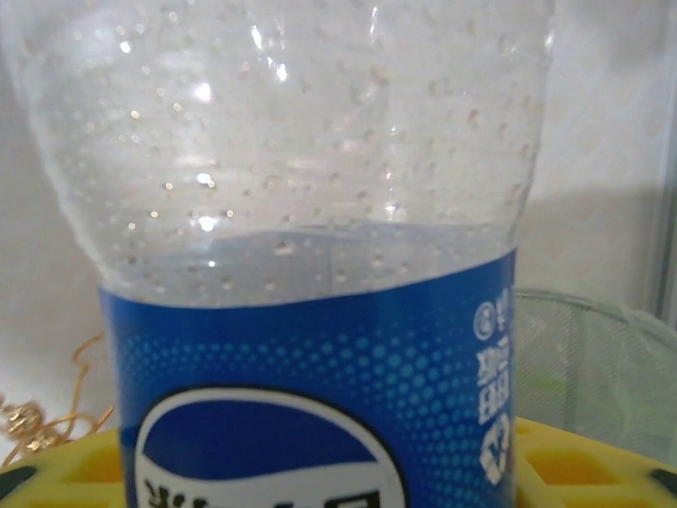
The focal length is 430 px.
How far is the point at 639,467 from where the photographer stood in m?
0.06

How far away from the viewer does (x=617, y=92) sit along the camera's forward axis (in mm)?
373

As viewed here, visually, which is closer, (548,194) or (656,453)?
(656,453)

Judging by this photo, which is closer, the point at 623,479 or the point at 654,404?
the point at 623,479

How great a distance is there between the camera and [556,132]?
1.265 ft

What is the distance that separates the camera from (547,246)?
443 millimetres

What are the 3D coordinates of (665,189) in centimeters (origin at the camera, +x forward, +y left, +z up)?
(42.1, -32.3, 6.3)

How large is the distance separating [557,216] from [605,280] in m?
0.11

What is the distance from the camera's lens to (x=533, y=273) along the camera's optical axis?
1.500 ft

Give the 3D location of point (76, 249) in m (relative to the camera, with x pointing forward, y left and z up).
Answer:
(0.395, 0.240, 0.004)

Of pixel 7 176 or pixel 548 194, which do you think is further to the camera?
pixel 548 194

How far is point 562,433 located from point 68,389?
1.761 feet

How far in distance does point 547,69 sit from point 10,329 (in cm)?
55.7

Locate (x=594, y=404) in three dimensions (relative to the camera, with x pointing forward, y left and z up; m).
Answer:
(0.356, -0.214, -0.126)

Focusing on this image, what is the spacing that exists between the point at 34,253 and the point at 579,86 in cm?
50.6

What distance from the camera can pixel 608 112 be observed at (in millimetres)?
381

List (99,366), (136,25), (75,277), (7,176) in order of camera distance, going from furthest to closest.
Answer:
(99,366) → (75,277) → (7,176) → (136,25)

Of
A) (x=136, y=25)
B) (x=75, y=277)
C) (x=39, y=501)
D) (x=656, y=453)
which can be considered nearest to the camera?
(x=39, y=501)

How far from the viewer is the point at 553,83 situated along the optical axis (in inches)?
14.32

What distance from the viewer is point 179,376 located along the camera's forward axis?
1.42 inches

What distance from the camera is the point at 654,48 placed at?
35.8 cm

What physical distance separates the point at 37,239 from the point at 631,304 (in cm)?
61.8
